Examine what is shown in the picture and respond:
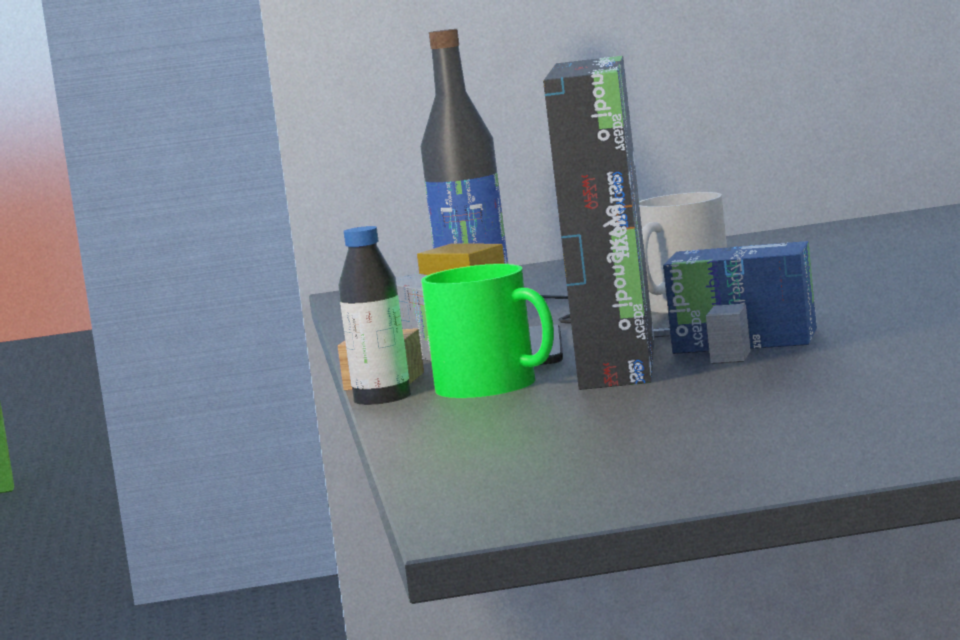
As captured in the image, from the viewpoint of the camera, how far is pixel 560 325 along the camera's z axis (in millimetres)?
2245

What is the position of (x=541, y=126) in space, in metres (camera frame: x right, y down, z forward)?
(0.072, -0.228, 2.632)

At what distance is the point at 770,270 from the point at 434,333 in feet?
1.007

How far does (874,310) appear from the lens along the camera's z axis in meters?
2.127

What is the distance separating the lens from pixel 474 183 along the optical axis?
228.2 centimetres

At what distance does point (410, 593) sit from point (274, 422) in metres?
2.239

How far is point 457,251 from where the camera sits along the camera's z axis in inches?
87.97

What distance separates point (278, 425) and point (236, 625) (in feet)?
1.144

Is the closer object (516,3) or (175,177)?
(516,3)

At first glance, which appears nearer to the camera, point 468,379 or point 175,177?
point 468,379

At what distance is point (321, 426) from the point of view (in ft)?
8.715

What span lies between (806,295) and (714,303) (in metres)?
0.083

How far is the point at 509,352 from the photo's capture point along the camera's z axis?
1.961 metres

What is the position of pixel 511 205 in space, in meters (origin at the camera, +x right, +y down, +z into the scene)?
(0.037, -0.135, 2.643)

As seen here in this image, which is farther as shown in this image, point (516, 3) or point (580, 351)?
point (516, 3)

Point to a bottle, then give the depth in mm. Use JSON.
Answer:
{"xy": [372, 321], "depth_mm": 1968}

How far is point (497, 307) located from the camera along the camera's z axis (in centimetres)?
195.0

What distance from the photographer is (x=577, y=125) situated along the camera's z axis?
189.5cm
